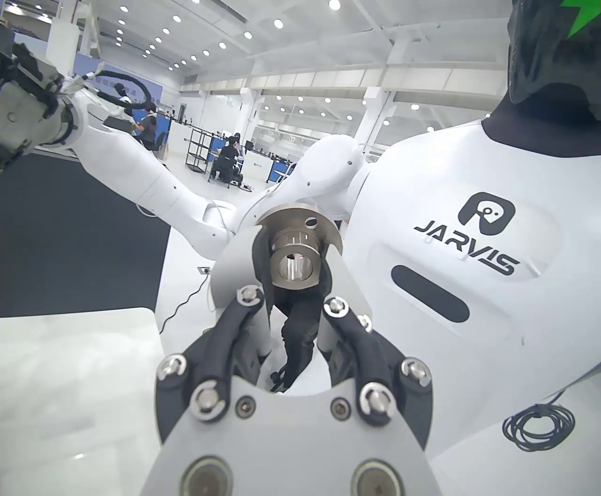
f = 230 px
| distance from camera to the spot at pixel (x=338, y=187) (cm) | 35.5 |
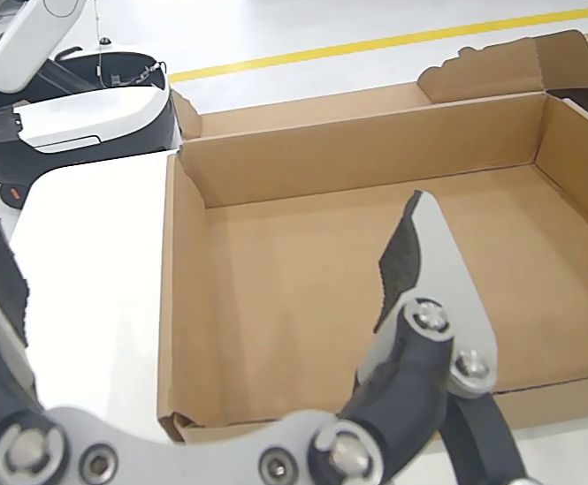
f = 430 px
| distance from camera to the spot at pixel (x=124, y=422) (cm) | 27.4 |
